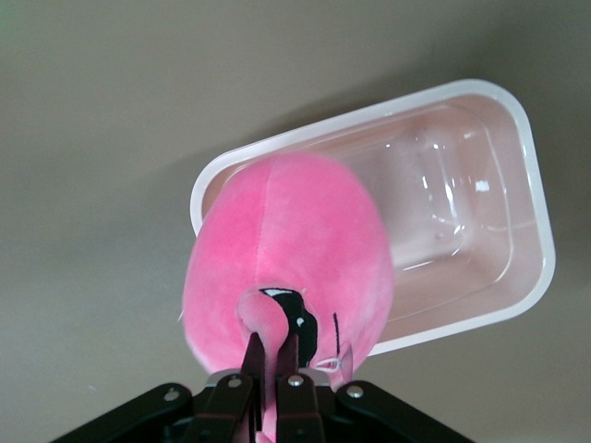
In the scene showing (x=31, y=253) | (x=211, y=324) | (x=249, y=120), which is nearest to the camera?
(x=211, y=324)

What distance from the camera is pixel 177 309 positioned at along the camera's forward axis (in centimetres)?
51.7

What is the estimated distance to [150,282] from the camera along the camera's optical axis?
1.686ft

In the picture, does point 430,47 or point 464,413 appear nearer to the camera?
point 430,47

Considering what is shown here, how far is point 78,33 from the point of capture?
46.1 centimetres

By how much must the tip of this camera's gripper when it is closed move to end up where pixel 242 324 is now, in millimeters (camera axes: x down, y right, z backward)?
(-7, -18, -21)

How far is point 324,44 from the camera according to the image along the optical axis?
45.3cm

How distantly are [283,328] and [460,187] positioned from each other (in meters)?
0.375

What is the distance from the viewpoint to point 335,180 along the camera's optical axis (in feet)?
0.793

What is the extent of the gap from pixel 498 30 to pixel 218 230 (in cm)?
44.6

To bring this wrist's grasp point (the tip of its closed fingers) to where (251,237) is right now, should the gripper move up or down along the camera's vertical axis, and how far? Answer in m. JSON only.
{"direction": "up", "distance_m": 0.051}

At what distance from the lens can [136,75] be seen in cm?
46.7

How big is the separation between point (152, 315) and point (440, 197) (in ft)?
1.437

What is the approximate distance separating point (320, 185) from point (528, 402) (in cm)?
52.4

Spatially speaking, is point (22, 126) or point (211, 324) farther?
point (22, 126)

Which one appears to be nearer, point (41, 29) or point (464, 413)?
point (41, 29)

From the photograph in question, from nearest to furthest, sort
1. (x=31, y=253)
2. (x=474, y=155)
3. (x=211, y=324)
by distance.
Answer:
(x=211, y=324) → (x=474, y=155) → (x=31, y=253)

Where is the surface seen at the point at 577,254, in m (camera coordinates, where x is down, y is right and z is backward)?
(0.043, 0.384, -0.486)

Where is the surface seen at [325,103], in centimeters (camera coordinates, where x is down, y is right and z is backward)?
(-15.5, 3.6, -46.4)

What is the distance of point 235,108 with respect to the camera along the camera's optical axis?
0.470 meters

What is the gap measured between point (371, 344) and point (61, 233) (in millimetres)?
483

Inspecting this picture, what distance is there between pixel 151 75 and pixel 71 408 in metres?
0.516

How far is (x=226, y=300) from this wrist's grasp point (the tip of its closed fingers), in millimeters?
50

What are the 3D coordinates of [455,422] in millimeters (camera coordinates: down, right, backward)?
(301, 238, -533)

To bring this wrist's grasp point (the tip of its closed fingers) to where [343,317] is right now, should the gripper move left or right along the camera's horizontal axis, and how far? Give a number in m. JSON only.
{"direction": "right", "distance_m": 0.036}

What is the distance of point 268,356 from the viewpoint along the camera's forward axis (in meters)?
0.141

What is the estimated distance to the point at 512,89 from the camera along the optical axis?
1.488ft
